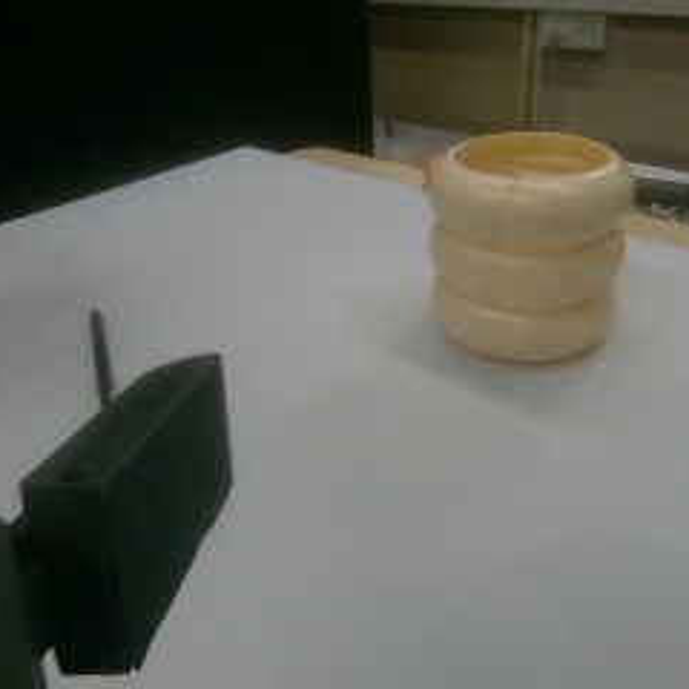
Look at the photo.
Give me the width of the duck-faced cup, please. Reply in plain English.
The width of the duck-faced cup is 9.8 cm.
